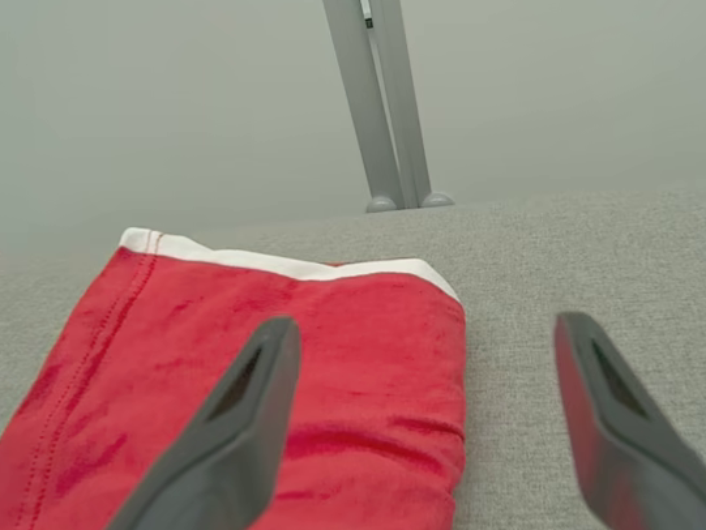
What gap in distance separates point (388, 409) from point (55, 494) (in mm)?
114

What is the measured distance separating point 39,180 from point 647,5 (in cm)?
76.0

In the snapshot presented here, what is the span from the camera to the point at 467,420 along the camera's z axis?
0.257 meters

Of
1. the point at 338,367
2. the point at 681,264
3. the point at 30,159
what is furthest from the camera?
the point at 30,159

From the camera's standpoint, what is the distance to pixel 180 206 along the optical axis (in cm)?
85.7

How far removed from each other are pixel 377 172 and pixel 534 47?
0.227 m

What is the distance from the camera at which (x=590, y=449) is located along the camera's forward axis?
8.4cm

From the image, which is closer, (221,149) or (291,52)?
(291,52)

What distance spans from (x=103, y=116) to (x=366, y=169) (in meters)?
0.326

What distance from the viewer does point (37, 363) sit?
368 mm

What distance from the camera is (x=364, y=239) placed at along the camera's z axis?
420 millimetres

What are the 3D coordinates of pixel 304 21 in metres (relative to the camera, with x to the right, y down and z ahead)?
(-0.050, -0.258, 0.695)

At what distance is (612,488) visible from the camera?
0.259ft

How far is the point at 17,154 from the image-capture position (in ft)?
2.839

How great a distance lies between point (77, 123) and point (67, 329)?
638mm

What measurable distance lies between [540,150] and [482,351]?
18.66 inches

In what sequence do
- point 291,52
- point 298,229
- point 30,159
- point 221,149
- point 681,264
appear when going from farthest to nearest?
1. point 30,159
2. point 221,149
3. point 291,52
4. point 298,229
5. point 681,264

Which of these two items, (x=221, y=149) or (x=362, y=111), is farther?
(x=221, y=149)

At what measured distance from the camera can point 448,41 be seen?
26.28 inches

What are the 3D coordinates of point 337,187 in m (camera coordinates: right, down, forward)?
(-0.017, -0.094, 0.794)

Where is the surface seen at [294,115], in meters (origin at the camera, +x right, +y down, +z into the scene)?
(-0.066, -0.172, 0.756)

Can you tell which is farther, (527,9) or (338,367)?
(527,9)

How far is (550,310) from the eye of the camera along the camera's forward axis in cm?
30.6
